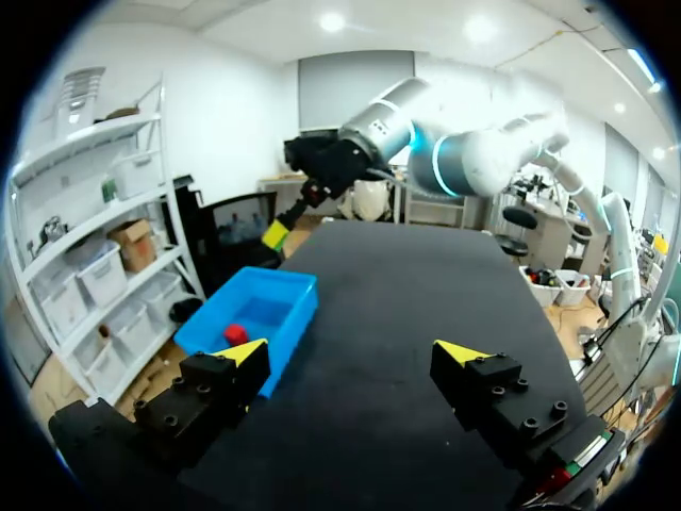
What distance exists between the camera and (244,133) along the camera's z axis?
6.805 feet

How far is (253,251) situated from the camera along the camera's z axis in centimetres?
122.0

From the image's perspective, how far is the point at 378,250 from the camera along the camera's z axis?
0.674 m

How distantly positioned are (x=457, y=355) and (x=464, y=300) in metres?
0.417

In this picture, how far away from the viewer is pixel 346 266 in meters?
0.589

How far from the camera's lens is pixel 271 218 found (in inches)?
46.74

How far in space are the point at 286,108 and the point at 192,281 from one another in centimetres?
281.2

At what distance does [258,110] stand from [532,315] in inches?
121.71

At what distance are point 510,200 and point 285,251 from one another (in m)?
2.601

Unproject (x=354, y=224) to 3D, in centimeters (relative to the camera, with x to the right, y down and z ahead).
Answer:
(1.9, -14.7, 89.6)

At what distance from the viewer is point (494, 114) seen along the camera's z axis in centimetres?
217.5

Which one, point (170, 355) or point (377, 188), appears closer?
point (170, 355)

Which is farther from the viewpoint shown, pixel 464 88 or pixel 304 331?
pixel 464 88

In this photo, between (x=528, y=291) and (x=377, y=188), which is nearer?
(x=528, y=291)

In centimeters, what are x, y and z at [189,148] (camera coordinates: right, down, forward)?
(-142.5, -99.7, 143.5)

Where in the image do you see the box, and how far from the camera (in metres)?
[294, 309], 0.331 metres

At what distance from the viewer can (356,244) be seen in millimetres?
720

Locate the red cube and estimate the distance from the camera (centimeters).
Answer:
(236,335), 32.1 centimeters

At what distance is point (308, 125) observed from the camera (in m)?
2.996
